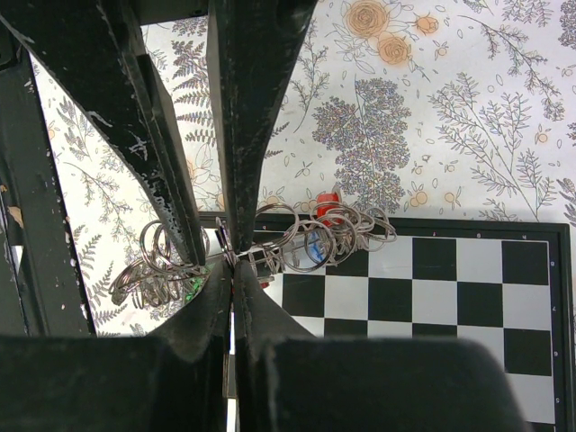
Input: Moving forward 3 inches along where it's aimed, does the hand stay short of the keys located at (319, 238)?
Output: yes
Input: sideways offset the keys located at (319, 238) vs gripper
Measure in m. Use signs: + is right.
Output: 0.071
